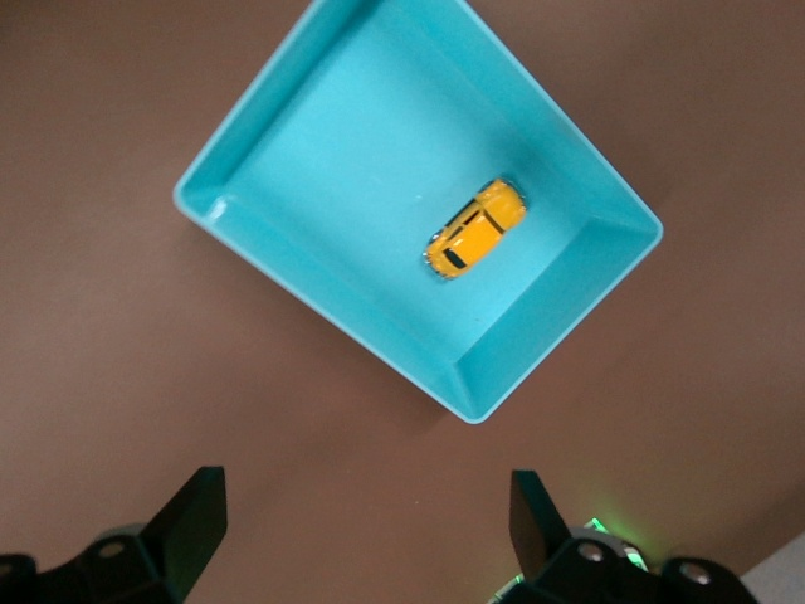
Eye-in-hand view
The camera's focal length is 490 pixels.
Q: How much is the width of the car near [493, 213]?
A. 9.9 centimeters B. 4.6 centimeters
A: B. 4.6 centimeters
